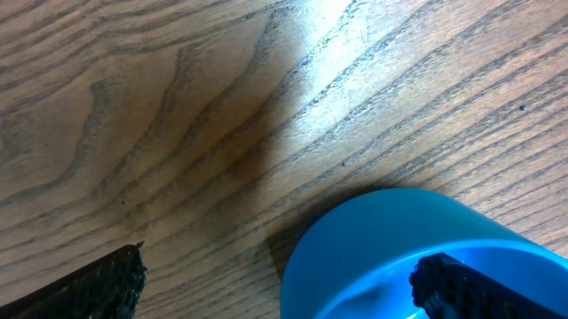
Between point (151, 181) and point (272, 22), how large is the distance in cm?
6.8

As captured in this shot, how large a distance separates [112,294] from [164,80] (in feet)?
0.215

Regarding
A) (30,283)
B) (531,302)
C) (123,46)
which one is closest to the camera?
(531,302)

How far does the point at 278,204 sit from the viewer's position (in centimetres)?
10.8

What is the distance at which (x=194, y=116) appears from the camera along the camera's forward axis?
0.317ft

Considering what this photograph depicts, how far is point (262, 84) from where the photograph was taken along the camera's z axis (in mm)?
95

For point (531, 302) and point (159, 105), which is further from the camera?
point (159, 105)

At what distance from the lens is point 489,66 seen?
98mm

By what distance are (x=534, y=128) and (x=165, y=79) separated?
133 mm

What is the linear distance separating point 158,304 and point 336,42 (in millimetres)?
122

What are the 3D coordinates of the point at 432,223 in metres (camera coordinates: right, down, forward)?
(0.041, 0.018, 0.080)

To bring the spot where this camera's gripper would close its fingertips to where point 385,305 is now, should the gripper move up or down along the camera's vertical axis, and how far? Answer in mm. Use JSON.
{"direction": "down", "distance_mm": 29}

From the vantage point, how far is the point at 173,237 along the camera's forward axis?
109mm

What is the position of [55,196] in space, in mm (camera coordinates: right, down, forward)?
(-82, 13, 102)

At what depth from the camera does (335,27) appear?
0.300 feet

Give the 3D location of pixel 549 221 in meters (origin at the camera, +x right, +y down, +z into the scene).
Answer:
(0.110, 0.025, 0.119)

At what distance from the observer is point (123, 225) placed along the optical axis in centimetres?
10.7

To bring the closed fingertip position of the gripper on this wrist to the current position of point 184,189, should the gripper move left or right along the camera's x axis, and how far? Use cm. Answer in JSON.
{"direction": "left", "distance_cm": 3.5}

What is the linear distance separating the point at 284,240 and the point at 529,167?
100 mm

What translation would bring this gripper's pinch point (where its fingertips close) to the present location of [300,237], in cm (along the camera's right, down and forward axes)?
(0.7, -0.3, 1.8)

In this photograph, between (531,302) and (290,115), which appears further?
(290,115)

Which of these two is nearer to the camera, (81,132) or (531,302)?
(531,302)

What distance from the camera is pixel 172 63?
0.092 meters

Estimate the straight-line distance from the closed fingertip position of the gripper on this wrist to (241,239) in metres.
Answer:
0.023

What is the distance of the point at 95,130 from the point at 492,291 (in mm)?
122

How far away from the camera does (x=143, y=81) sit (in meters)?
0.092

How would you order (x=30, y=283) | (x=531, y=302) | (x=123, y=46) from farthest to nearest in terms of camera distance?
(x=30, y=283)
(x=123, y=46)
(x=531, y=302)
